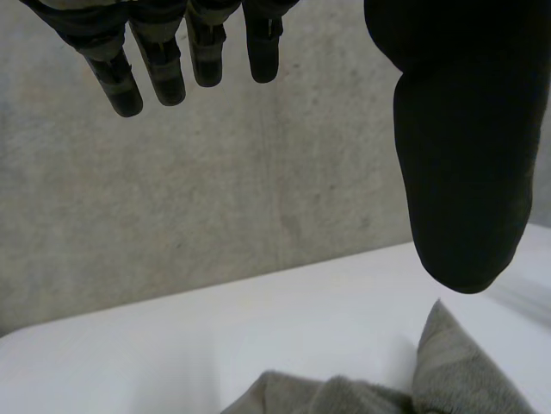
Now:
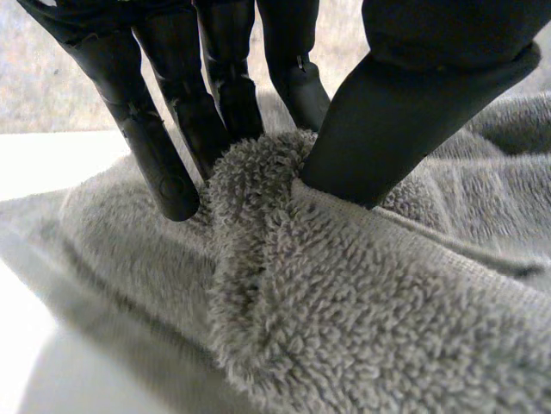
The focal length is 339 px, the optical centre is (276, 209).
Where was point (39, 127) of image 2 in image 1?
[167, 289]
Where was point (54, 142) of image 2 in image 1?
[183, 309]
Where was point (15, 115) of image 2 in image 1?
[151, 284]
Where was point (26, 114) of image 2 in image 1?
[158, 282]
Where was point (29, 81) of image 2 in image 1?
[160, 257]
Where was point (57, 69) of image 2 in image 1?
[179, 244]
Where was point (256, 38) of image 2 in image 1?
[335, 184]
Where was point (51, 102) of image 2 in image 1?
[175, 269]
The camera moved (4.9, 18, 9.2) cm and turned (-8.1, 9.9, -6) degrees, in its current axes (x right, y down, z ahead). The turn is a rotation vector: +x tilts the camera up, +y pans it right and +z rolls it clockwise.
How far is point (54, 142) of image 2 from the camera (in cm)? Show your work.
In image 1: (183, 309)
Lens distortion: small
Corrected for the turn = (183, 309) rotated by (8.1, -9.9, 6) degrees = (112, 250)
Shift in y = 250 - 142 = 108 px
Pixels from centre = 250 - 209 = 41 px
Depth = (focal length * move down - pixels from centre * move ahead) / shift = (339 * 18 - 41 * 9.2) / 108 = (6102 - 377.2) / 108 = 5724.8 / 108 = 53.0 cm
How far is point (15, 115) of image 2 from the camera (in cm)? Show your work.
In image 1: (151, 284)
Lens distortion: small
Corrected for the turn = (151, 284) rotated by (8.1, -9.9, 6) degrees = (77, 222)
Shift in y = 222 - 115 = 107 px
Pixels from centre = 222 - 209 = 13 px
Depth = (focal length * move down - pixels from centre * move ahead) / shift = (339 * 18 - 13 * 9.2) / 107 = (6102 - 119.6) / 107 = 5982.4 / 107 = 55.9 cm
